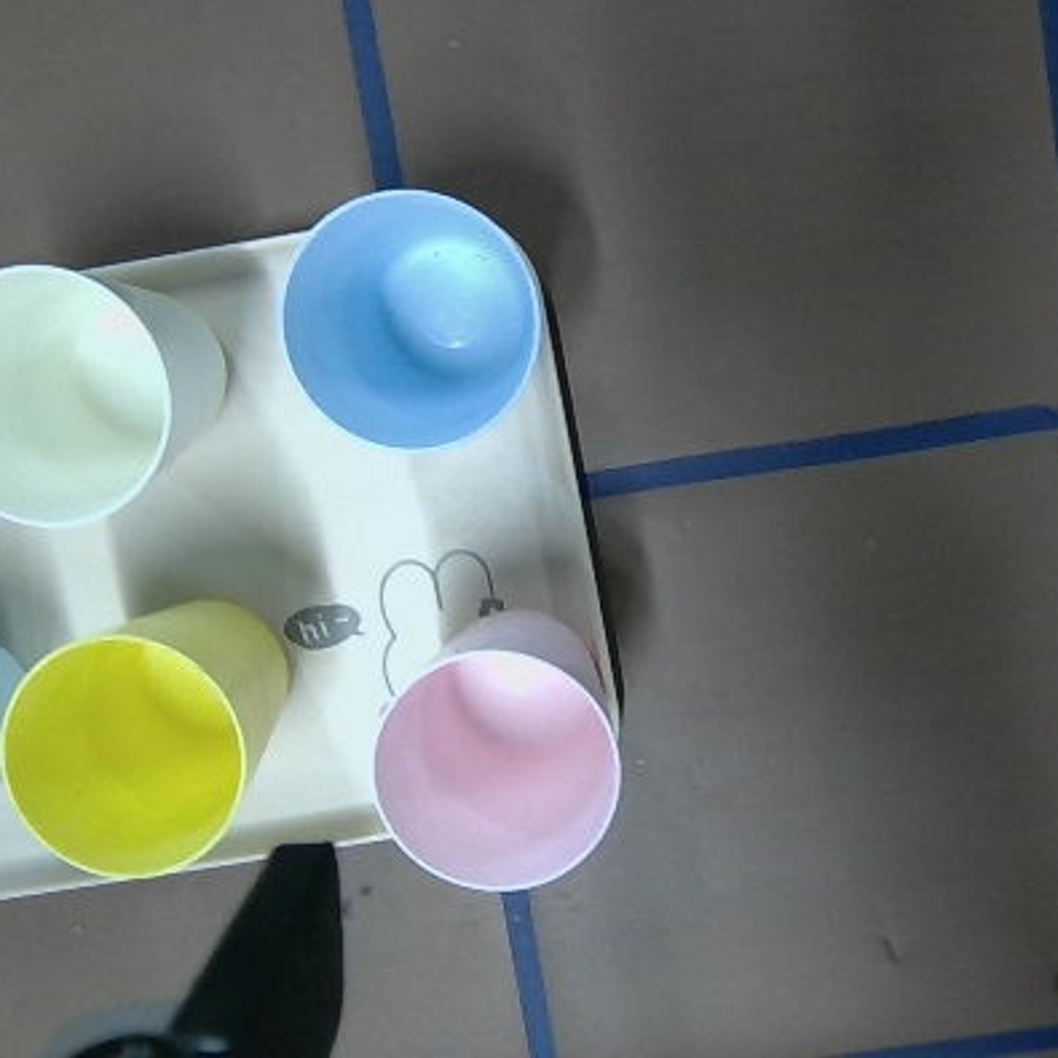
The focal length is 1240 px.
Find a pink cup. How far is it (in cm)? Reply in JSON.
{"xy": [499, 756], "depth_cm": 45.1}
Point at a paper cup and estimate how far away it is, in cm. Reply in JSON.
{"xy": [135, 735], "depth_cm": 42.6}
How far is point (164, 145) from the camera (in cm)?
43.6
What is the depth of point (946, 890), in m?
0.472
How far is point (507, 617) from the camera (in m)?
0.436
